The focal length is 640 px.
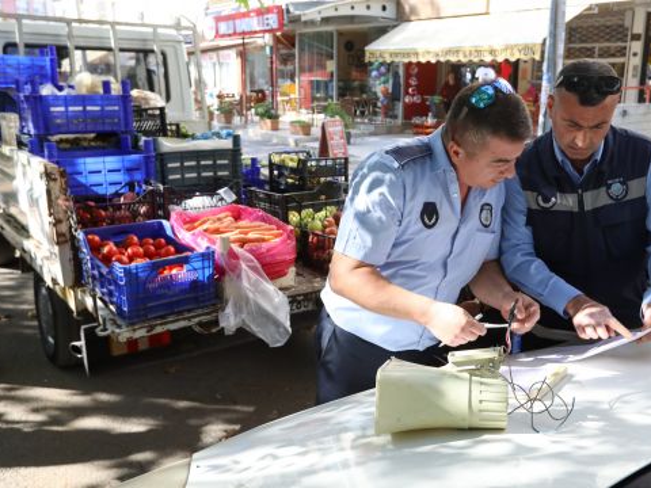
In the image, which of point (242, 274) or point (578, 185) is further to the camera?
point (242, 274)

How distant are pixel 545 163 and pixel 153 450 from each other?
8.77 feet

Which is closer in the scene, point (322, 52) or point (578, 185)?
point (578, 185)

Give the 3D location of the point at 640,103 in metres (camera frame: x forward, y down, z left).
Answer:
(13.43, -3.02, -6.77)

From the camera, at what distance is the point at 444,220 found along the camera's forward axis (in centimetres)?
204

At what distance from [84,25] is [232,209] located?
400 centimetres

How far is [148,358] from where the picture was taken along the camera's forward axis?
15.9 feet

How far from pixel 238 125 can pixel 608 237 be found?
20147 millimetres

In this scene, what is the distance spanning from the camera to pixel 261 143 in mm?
17441

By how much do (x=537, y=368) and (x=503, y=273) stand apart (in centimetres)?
46

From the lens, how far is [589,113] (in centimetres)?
212

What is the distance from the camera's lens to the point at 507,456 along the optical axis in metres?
1.41

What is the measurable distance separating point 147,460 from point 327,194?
2462 mm

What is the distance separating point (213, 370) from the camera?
15.5 ft

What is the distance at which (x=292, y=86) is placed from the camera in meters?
23.7

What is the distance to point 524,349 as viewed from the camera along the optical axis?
8.16 feet

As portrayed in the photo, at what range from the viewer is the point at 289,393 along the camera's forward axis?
14.2 feet

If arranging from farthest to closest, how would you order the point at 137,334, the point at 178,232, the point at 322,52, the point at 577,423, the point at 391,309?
the point at 322,52 → the point at 178,232 → the point at 137,334 → the point at 391,309 → the point at 577,423

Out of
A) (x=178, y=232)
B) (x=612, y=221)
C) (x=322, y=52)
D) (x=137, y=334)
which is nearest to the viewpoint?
(x=612, y=221)

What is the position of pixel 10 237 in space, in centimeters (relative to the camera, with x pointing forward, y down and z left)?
(497, -5, 235)

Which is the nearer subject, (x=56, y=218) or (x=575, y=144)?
(x=575, y=144)

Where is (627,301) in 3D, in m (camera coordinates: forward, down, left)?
(2.29, 0.21, -1.10)

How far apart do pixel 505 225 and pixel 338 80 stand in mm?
19948
